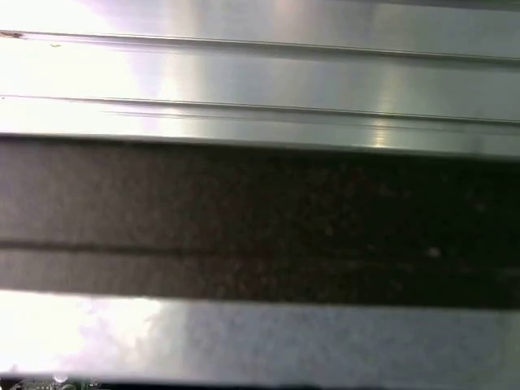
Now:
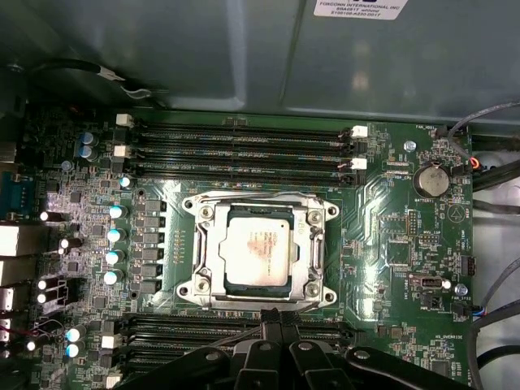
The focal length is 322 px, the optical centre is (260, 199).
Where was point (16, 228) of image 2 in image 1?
out of view
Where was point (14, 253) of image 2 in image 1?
out of view
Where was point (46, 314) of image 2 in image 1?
out of view
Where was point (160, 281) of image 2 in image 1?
out of view
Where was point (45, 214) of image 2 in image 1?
out of view
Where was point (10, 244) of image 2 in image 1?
out of view
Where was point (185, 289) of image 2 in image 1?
out of view
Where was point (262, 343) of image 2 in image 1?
on the gripper
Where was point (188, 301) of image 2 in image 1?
out of view
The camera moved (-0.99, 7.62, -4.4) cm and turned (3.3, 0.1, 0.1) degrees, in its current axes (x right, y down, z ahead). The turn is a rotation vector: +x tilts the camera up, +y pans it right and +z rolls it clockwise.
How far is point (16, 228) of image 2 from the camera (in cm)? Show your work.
Same point in image 1: out of view, so can't triangulate
Depth by eye: about 17.9 cm
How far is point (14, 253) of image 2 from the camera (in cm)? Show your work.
Same point in image 1: out of view, so can't triangulate
Depth by eye: about 17.8 cm
